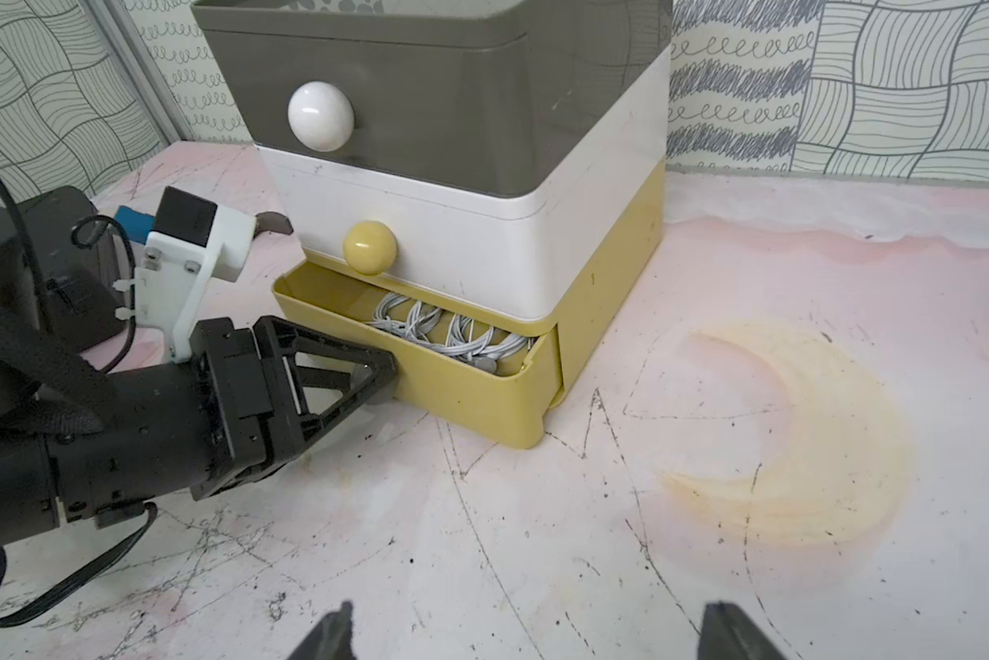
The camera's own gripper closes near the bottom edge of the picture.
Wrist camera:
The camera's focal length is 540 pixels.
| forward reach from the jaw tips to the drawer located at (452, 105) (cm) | 17.4 |
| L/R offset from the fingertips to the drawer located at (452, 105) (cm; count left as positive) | +3.2 |
